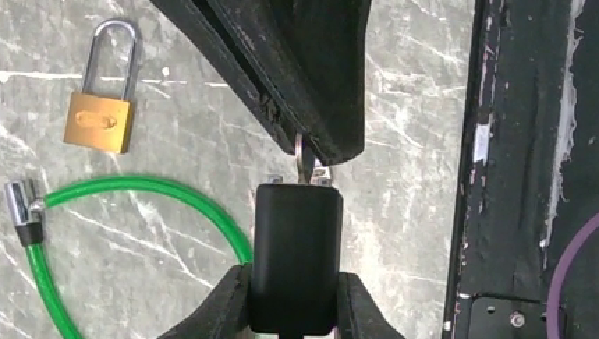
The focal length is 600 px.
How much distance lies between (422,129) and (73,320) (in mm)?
352

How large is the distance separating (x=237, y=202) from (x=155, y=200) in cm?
7.5

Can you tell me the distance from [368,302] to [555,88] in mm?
393

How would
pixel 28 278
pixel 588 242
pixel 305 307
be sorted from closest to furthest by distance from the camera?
1. pixel 305 307
2. pixel 588 242
3. pixel 28 278

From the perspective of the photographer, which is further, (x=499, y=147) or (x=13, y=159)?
(x=13, y=159)

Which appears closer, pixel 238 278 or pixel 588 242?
pixel 238 278

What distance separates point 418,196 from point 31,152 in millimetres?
352

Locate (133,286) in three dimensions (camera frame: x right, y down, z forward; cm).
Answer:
(-14.6, 10.4, 53.0)

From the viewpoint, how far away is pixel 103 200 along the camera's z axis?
541mm

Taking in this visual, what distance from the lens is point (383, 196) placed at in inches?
19.03

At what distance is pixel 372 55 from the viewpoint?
492 mm

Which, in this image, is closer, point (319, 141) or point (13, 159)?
point (319, 141)

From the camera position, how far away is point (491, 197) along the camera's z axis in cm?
46.2

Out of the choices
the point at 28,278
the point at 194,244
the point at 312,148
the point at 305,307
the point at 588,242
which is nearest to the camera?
the point at 305,307

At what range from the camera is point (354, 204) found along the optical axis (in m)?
0.488

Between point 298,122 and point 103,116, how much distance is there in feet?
1.413

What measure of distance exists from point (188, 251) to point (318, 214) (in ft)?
1.365

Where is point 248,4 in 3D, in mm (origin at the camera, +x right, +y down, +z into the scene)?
(-9, -30, 113)

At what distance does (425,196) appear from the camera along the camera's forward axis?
475 millimetres

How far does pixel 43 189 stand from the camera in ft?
1.823

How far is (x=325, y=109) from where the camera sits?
13.1 centimetres

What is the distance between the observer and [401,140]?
482mm

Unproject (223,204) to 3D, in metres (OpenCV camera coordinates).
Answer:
(-0.064, 0.030, 0.514)
